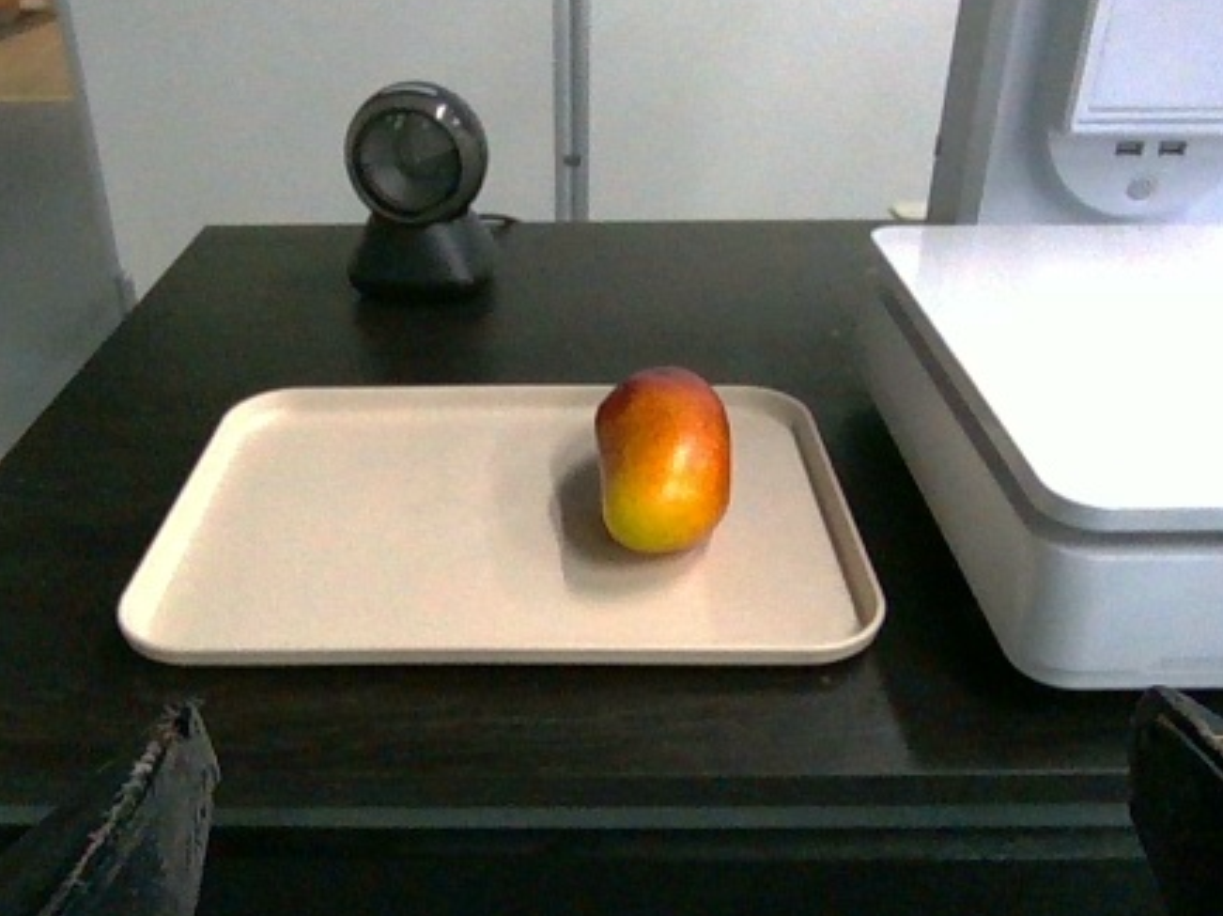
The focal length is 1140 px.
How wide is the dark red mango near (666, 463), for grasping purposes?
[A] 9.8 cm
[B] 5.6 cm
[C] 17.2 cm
[B]

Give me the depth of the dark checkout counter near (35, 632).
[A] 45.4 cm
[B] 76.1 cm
[A]

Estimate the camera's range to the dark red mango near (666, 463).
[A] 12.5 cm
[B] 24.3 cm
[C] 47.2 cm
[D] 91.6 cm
[C]

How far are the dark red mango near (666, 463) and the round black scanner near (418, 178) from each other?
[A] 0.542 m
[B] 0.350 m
[B]

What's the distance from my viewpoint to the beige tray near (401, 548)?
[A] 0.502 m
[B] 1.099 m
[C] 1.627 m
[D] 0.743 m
[A]

